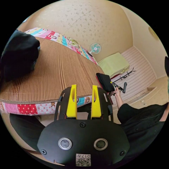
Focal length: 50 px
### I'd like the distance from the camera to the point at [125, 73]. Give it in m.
That's 1.782 m.

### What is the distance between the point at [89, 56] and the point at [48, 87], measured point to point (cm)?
My estimate is 125.0 cm.

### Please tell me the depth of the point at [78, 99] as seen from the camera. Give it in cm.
Approximately 35.4 cm.

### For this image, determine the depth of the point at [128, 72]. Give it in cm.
Looks like 168.6 cm.

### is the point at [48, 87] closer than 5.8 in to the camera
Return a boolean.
false

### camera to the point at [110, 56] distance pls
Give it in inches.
It's roughly 71.6 in from the lens.

